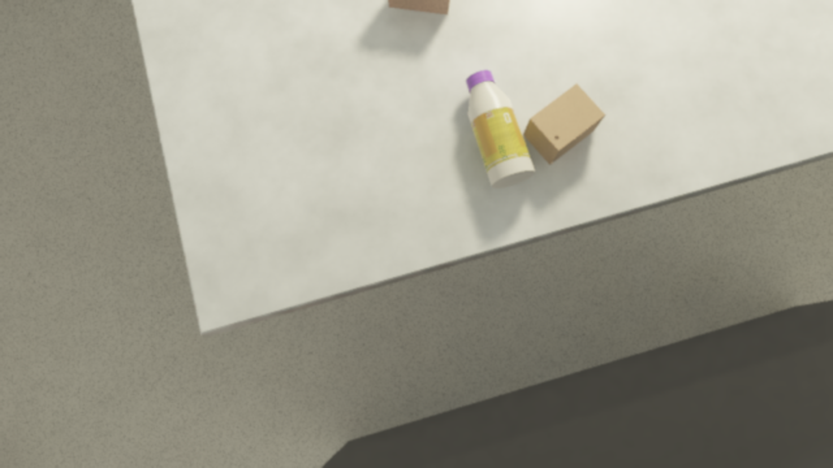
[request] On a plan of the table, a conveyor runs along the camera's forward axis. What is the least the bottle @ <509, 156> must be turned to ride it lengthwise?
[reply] 15 deg
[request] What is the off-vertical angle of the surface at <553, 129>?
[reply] 89 deg
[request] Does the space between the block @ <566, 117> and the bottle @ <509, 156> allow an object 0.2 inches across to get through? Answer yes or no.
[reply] yes
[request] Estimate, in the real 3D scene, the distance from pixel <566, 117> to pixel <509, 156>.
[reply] 3.0 inches
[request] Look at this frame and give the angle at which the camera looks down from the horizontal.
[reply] 77 deg
